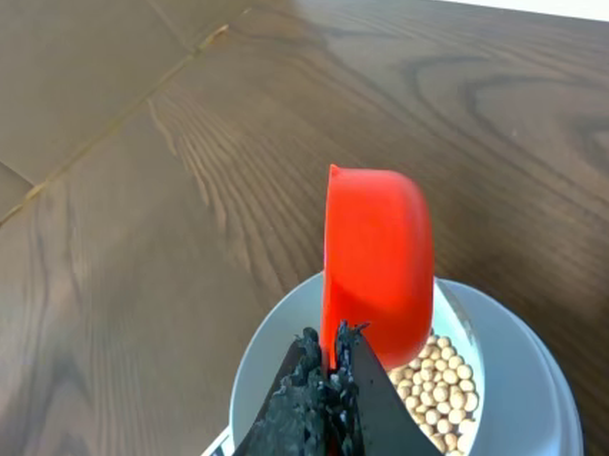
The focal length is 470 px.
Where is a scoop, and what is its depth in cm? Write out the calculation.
Position in the image: (379, 260)
Opposite edges: (325, 266), (432, 271)
Size in pixels = √((432 - 325)² + (271 - 266)²) = 107 px
Physical size ≈ 2.7 cm
Depth = focal length × physical size / size in pixels = 470 × 2.7 / 107 = 11.9 cm
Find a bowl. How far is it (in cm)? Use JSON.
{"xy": [296, 312], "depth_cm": 24.5}
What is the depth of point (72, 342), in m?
0.482
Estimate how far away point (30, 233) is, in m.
0.737
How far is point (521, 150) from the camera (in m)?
0.333
